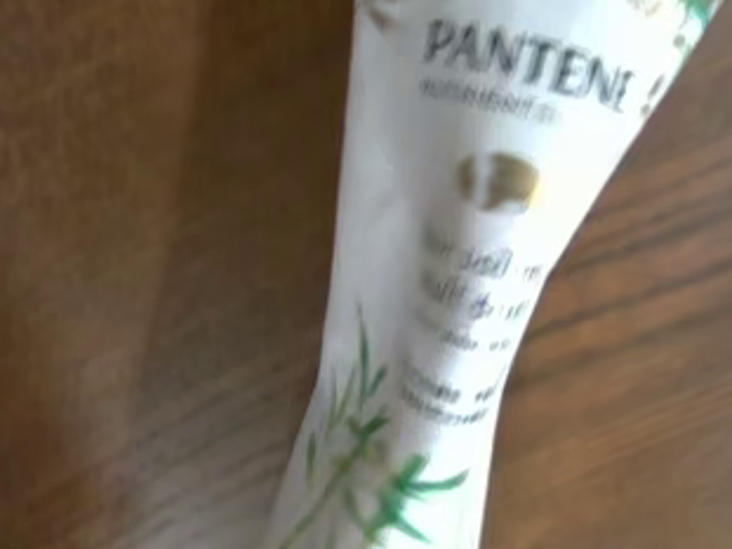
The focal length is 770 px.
is the spot at (198, 156) nearer to camera compared to the spot at (533, 147)
no
Checking: how far is the spot at (74, 335) from my camera right now? I need it in mm.
roughly 172 mm
Is the spot at (408, 199) out past 200 mm from the camera?
no
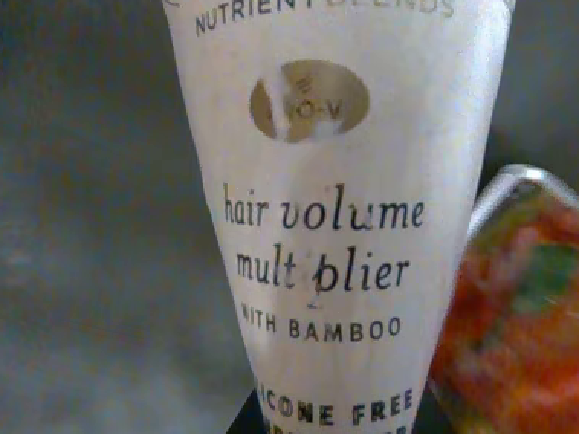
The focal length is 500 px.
is the spot at (101, 208) nearer to camera compared to the spot at (239, 252)
no
Checking: how far is the spot at (420, 419) from my camera right now? I need it in mm.
roughly 67 mm
Is the spot at (462, 310) out past 60 mm from the camera?
yes
